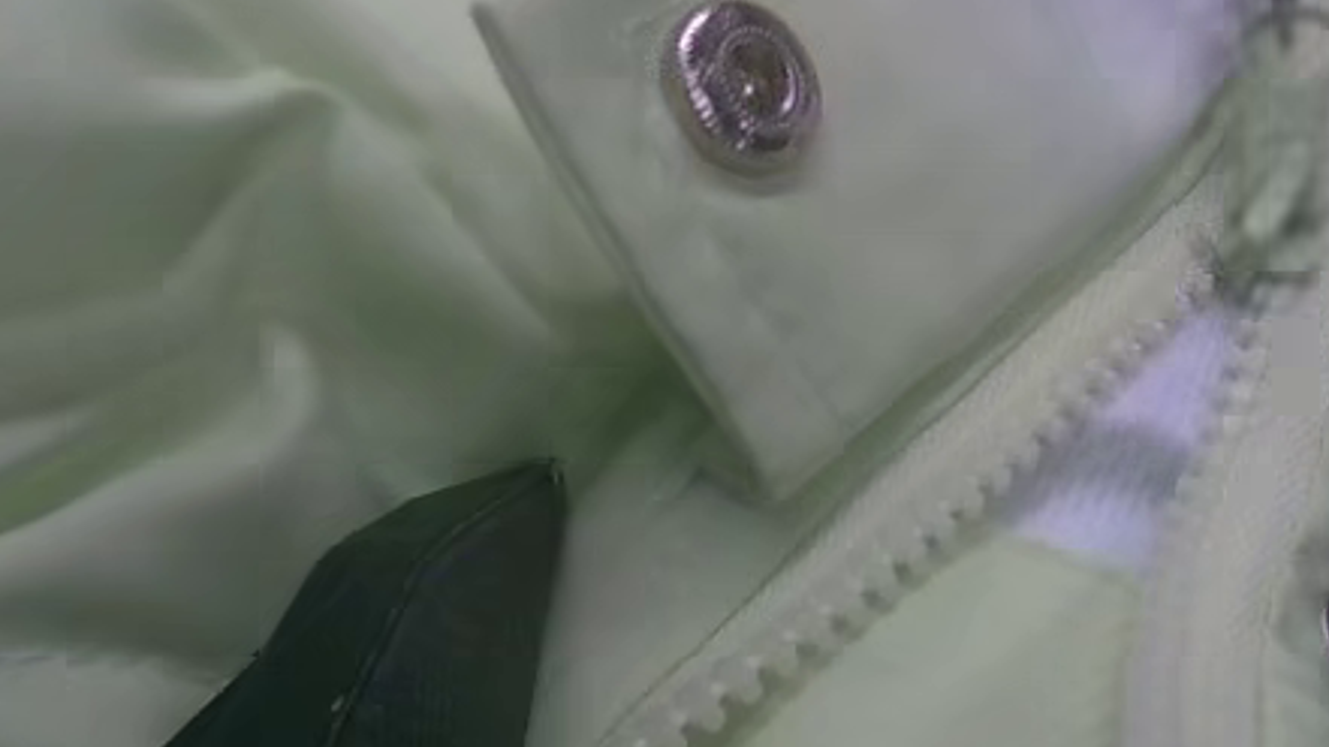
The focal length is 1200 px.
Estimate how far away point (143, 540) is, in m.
0.078
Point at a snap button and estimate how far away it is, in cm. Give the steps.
Position in the image: (742, 79)
Edges: (700, 5), (783, 172)
Size in pixels = √((783 - 700)² + (172 - 5)²) = 186 px
Real size ≈ 1.3 cm
Depth = focal length · real size / size in pixels = 1200 · 1.3 / 186 = 8.4 cm
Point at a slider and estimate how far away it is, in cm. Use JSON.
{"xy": [1273, 28], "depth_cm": 11.6}
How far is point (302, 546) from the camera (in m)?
0.086
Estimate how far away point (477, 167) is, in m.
0.088
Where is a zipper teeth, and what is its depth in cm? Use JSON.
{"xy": [869, 585], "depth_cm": 9.4}
